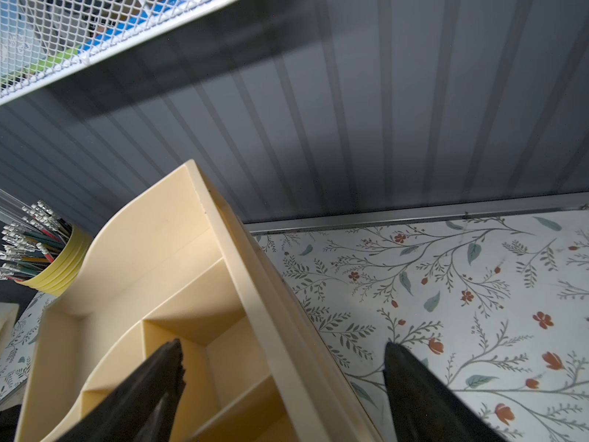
(1) how far away is pixel 360,124 from the camera in this shot
Roughly is fine. Reply in plain English.
Solution: Looks like 330 millimetres.
(2) How far is pixel 395,92 to pixel 360,124? Roughly is fine. Reply in plain English.
Solution: I'd say 53 millimetres.
(3) Is pixel 348,98 nearer to the point the photo was taken from than pixel 95,317?
Solution: No
(4) Work out how much farther pixel 395,92 lies from the camera than pixel 145,361 does. Roughly is fine. Reply in plain English.
Solution: Something like 217 millimetres.
(5) What's the depth to pixel 549,414? Roughly is fine. Reply in plain English.
Solution: Approximately 245 millimetres.
(6) How far into the scene is pixel 367,362, counting from the camera? Roughly is fine. Reply in plain English.
Solution: Pixel 367,362 sits about 310 millimetres away.
